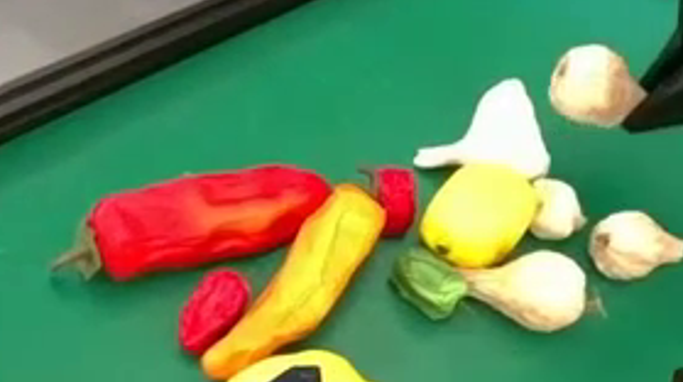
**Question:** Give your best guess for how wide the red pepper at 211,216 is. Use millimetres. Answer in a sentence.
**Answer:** The width across the red pepper at 211,216 works out to 41mm.

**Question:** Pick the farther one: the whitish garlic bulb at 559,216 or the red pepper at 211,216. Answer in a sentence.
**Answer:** Of the whitish garlic bulb at 559,216 and the red pepper at 211,216, the camera is farther from the whitish garlic bulb.

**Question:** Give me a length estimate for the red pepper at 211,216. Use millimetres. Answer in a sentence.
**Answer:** Physically, the red pepper at 211,216 is about 113mm in length.

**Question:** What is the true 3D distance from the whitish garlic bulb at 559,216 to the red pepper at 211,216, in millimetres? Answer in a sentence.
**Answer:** The whitish garlic bulb at 559,216 and the red pepper at 211,216 are 181mm apart.

